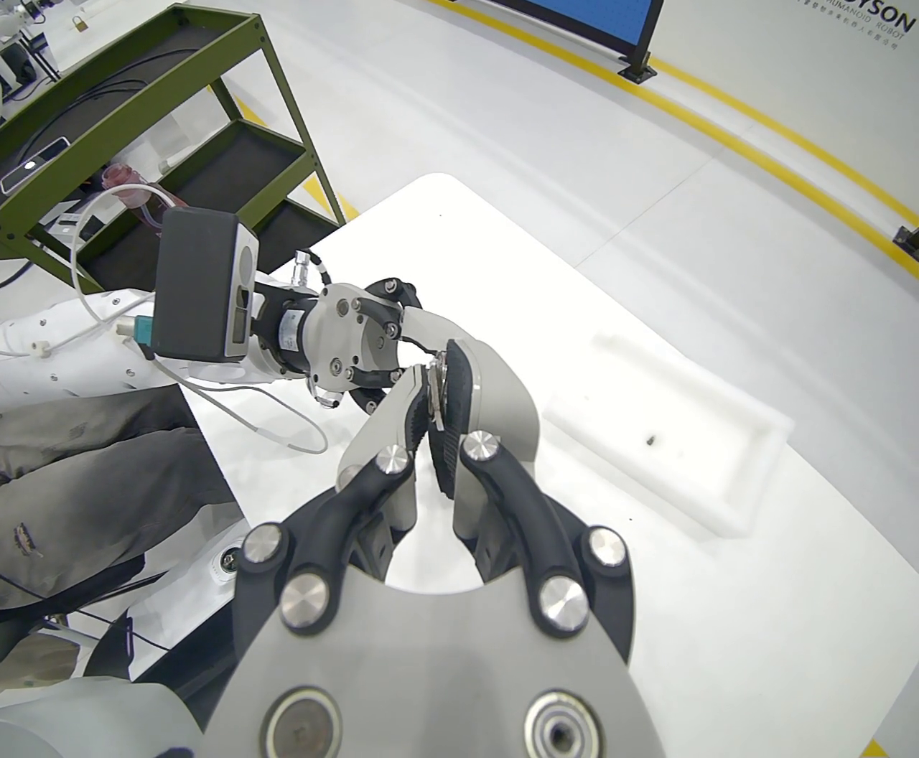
The white foam tray measures 7 inches across.
Judging from the image, the white foam tray is about 10 inches long.
